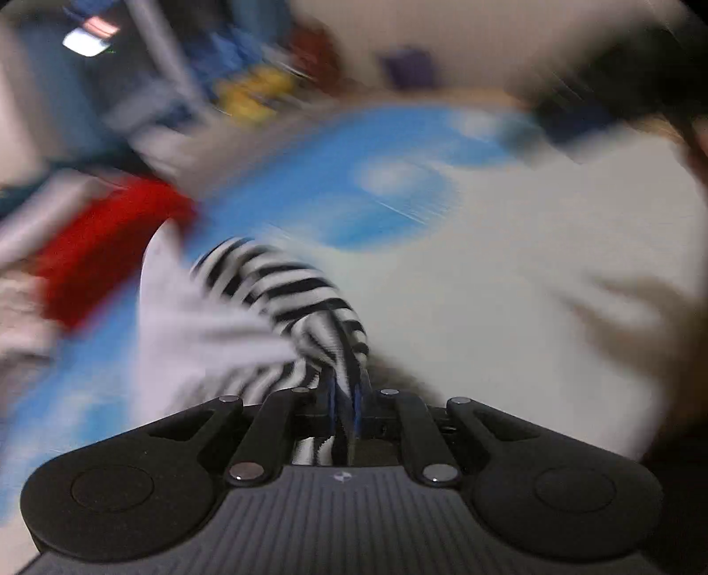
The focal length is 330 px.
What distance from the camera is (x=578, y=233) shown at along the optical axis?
0.317 meters

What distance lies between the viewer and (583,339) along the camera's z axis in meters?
0.230

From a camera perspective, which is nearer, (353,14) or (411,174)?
(411,174)

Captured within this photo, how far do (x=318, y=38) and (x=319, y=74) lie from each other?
0.582ft

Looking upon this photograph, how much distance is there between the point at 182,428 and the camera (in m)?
0.075

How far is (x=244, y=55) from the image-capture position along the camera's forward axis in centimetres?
158.5

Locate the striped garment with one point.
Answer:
(287, 287)

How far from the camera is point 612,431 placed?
166 millimetres

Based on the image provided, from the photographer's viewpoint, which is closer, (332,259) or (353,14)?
(332,259)

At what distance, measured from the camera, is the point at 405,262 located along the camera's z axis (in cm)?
40.9

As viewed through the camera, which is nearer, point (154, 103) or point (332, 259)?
point (332, 259)

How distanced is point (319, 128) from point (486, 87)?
71.3cm

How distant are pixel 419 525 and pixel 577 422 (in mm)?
220

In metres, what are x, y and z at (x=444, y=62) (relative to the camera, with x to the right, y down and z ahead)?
(0.409, -0.965, 1.066)

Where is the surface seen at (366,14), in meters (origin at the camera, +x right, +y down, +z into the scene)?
(0.098, -1.328, 1.133)

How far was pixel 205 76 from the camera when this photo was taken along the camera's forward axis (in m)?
1.609

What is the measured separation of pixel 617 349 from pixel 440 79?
1382 mm

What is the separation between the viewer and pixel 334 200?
0.639 m
